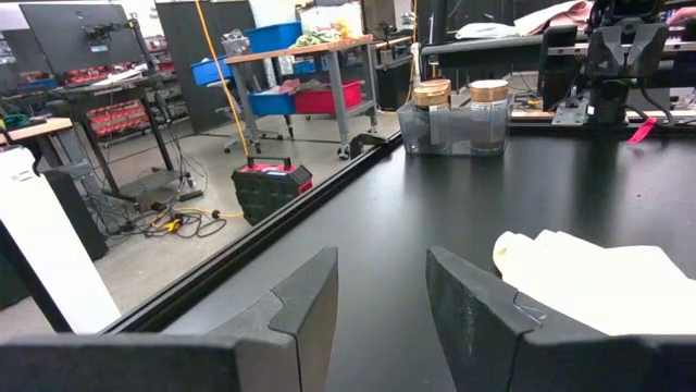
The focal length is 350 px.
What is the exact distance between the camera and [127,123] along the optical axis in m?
4.494

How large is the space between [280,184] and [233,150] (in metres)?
2.273

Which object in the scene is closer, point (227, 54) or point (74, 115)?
point (74, 115)

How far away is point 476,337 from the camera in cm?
7.2

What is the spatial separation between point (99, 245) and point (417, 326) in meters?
2.593

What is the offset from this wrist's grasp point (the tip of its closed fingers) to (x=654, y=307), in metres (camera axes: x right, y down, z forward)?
(0.206, 0.058, 0.139)

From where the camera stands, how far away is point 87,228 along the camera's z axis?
7.152ft

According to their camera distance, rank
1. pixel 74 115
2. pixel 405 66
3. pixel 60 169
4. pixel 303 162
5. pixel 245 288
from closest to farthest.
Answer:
pixel 245 288 < pixel 60 169 < pixel 74 115 < pixel 303 162 < pixel 405 66

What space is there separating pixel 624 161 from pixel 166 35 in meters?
4.848

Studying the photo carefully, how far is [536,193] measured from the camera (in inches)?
18.24

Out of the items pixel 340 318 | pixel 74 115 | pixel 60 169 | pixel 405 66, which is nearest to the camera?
pixel 340 318

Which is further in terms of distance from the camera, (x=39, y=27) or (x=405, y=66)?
(x=405, y=66)

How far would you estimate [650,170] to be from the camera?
47.2cm

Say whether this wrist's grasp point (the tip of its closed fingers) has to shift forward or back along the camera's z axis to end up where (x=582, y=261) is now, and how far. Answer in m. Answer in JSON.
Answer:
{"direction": "forward", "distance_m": 0.177}

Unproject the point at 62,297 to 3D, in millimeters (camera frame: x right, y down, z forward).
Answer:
(-860, 293, 1038)

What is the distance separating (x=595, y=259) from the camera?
0.943 ft

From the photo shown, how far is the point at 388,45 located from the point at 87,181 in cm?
408.9

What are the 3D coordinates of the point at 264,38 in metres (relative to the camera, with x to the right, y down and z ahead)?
(-0.765, -1.420, 3.106)

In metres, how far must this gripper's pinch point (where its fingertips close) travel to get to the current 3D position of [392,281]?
0.252

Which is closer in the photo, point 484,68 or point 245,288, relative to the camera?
point 245,288

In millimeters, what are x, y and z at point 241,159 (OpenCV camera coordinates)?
(-1144, -415, 3690)

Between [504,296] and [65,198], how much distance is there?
2.616 m

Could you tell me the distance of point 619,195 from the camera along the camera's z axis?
16.77 inches

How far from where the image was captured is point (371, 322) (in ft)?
1.004

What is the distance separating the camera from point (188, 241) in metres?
2.296

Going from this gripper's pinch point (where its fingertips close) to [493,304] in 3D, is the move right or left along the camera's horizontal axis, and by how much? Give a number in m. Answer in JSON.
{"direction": "right", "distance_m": 0.018}

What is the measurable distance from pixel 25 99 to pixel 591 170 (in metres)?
3.151
